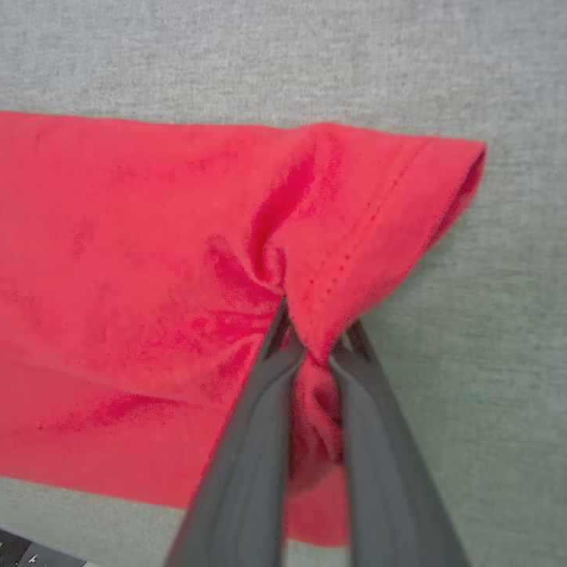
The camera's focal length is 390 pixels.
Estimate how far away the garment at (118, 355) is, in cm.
15.1
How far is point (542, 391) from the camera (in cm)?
10.9
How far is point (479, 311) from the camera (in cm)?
11.2
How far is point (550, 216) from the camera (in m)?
0.108
